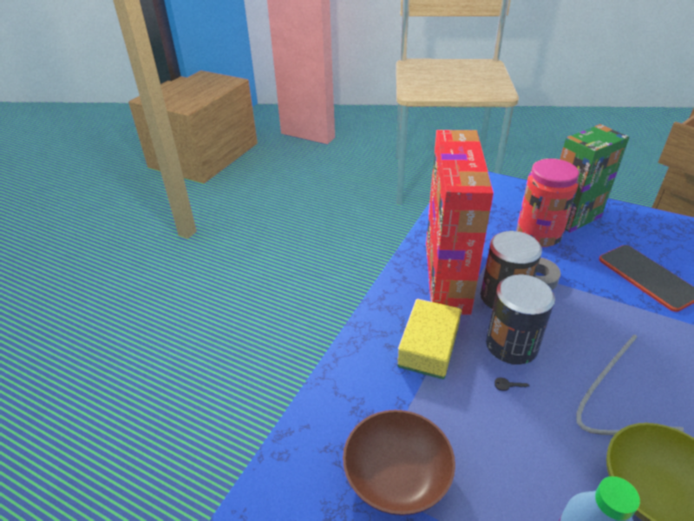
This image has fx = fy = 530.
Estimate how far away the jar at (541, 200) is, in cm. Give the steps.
True size ≈ 7.9 cm
Endpoints: (524, 195), (570, 209)
Size in pixels = √((570 − 524)² + (209 − 195)²) = 48 px
Depth = focal length × true size ÷ size in pixels = 530 × 7.9 ÷ 48 = 87.2 cm
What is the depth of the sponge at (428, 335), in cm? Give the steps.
True size ≈ 10.7 cm
Endpoints: (419, 373), (437, 304)
Size in pixels = √((437 − 419)² + (373 − 304)²) = 71 px
Depth = focal length × true size ÷ size in pixels = 530 × 10.7 ÷ 71 = 79.9 cm
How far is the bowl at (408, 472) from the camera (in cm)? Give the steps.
True size ≈ 12.3 cm
Endpoints: (359, 423), (438, 501)
Size in pixels = √((438 − 359)² + (501 − 423)²) = 111 px
Depth = focal length × true size ÷ size in pixels = 530 × 12.3 ÷ 111 = 58.7 cm
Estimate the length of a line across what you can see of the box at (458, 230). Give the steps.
True size ≈ 26.6 cm
Endpoints: (451, 306), (468, 130)
Size in pixels = √((468 − 451)² + (306 − 130)²) = 177 px
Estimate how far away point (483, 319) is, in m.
0.816
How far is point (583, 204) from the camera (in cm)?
94.7
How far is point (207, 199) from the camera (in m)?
2.281
